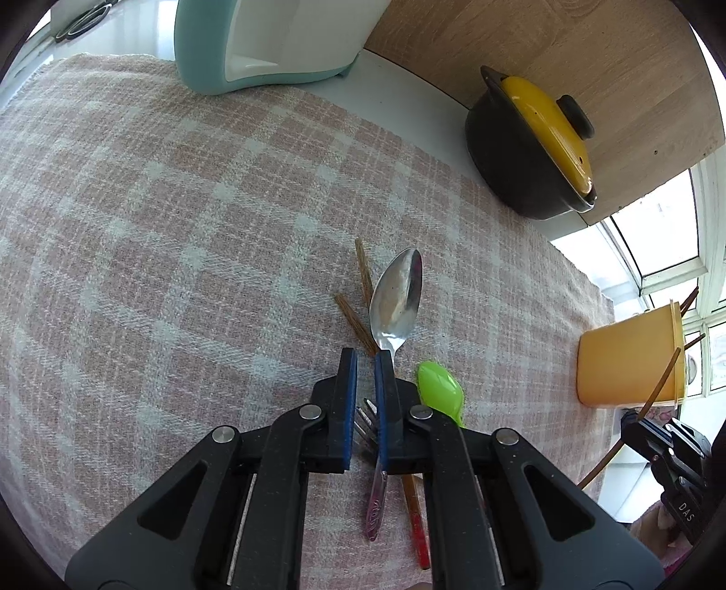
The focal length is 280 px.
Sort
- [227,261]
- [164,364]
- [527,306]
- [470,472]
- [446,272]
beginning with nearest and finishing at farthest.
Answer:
[470,472] → [164,364] → [227,261] → [446,272] → [527,306]

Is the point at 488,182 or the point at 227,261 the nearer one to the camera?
the point at 227,261

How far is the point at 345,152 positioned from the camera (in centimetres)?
17.0

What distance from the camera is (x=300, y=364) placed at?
12.6 cm

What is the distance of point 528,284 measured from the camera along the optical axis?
0.228m

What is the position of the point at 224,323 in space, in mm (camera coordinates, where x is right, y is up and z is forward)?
(-63, -17, 116)

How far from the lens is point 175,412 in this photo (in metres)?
0.094

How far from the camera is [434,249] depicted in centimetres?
18.3

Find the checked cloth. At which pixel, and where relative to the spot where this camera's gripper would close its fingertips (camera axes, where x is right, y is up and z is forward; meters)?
(159, 226), offset (-0.102, 0.065, -0.021)

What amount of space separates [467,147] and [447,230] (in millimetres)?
127

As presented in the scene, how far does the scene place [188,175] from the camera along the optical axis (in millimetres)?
122

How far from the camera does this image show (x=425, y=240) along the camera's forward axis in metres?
0.182

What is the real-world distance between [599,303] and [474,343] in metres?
0.333

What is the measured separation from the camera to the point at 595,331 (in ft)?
0.824

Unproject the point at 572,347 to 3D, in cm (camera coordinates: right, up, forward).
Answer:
(23.9, -6.9, 25.0)

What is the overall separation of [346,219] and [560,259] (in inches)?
10.88

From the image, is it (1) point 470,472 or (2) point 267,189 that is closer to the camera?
(1) point 470,472

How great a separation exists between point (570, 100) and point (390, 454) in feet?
1.009
